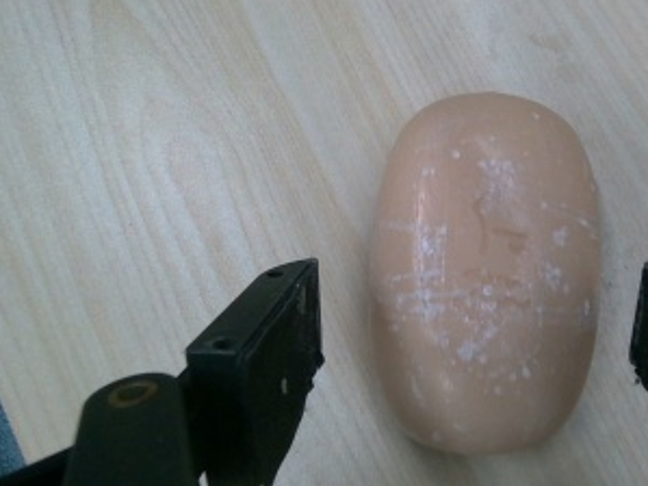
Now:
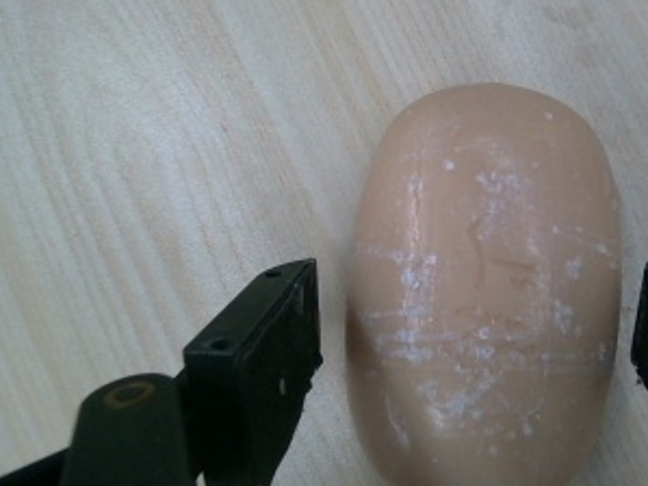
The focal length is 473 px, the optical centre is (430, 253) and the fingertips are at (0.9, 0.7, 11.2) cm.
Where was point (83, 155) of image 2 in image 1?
[139, 156]
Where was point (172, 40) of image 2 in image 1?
[217, 61]
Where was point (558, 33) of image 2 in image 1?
[542, 55]
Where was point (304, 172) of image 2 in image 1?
[329, 170]
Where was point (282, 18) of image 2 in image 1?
[311, 44]
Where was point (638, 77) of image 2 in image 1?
[609, 90]
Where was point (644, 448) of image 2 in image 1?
[629, 407]
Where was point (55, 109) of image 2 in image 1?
[116, 121]
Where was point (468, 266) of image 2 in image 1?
[473, 235]
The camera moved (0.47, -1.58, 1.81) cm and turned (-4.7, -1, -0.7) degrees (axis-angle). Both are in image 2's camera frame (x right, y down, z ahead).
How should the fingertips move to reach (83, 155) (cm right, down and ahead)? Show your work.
In image 1: (139, 156)
Lens distortion: small
With the camera's turn undone = (139, 156) rotated by (4.7, 1, 0.7) degrees = (146, 112)
Parallax in x = 146 - 83 = 63 px
Pixels from centre = 146 - 430 = -284 px
Depth = (focal length × move right - pixels from centre × move ahead) / parallax = (473 × 0.47 - (-284) × 1.81) / 63 = (222.31 - (-514.04)) / 63 = 736.35 / 63 = 11.7 cm
Right of the camera = (x - centre x) × depth / focal length = (83 - 430) × 11.7 / 473 = -8.6 cm
Down from the camera = (y - centre y) × depth / focal length = (155 - 253) × 11.7 / 473 = -2.4 cm
Offset = (right, down, depth) - fingertips = (-8.6, -2.4, 11.7) - (0.9, 0.7, 11.2) = (-9.5, -3.1, 0.5) cm
Would closing now pinch that exact spot? no
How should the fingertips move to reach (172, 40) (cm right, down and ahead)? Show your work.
In image 1: (217, 61)
Lens distortion: small
With the camera's turn undone = (217, 61) rotated by (4.7, 1, 0.7) degrees = (222, 13)
Parallax in x = 222 - 172 = 50 px
Pixels from centre = 222 - 430 = -208 px
Depth = (focal length × move right - pixels from centre × move ahead) / parallax = (473 × 0.47 - (-208) × 1.81) / 50 = (222.31 - (-376.48)) / 50 = 598.79 / 50 = 12.0 cm
Right of the camera = (x - centre x) × depth / focal length = (172 - 430) × 12.0 / 473 = -6.5 cm
Down from the camera = (y - centre y) × depth / focal length = (40 - 253) × 12.0 / 473 = -5.4 cm
Offset = (right, down, depth) - fingertips = (-6.5, -5.4, 12.0) - (0.9, 0.7, 11.2) = (-7.4, -6.1, 0.8) cm
Would closing now pinch that exact spot? no
